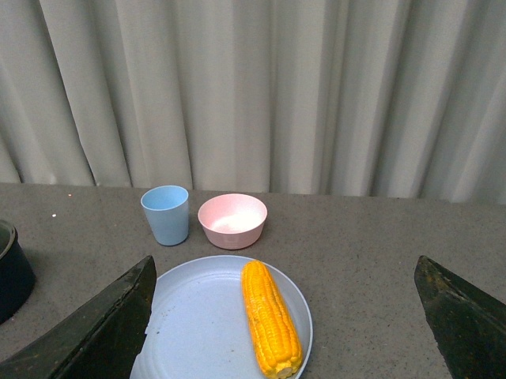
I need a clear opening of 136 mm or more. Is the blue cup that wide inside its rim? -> no
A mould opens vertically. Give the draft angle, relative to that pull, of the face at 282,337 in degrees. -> 86
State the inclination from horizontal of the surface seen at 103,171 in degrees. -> 79
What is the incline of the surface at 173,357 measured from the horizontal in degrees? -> 1
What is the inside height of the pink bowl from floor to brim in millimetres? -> 44
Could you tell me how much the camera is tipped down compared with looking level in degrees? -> 30
